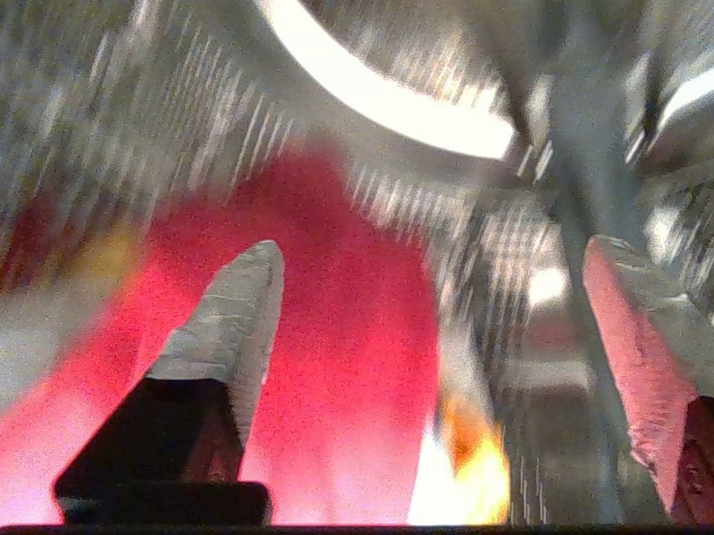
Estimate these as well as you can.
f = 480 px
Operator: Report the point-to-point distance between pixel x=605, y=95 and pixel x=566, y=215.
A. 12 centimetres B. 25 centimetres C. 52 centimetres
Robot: A
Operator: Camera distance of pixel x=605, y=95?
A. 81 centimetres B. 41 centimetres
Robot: B
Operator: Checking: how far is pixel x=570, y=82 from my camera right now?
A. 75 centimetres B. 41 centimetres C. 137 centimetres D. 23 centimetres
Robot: B
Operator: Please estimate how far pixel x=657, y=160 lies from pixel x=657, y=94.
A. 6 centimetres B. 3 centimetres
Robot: A
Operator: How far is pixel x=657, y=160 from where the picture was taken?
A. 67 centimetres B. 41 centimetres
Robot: B
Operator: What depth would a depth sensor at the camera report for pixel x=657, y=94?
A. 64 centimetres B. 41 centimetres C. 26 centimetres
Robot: B
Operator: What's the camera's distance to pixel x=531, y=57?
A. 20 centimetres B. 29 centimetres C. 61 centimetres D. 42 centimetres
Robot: D
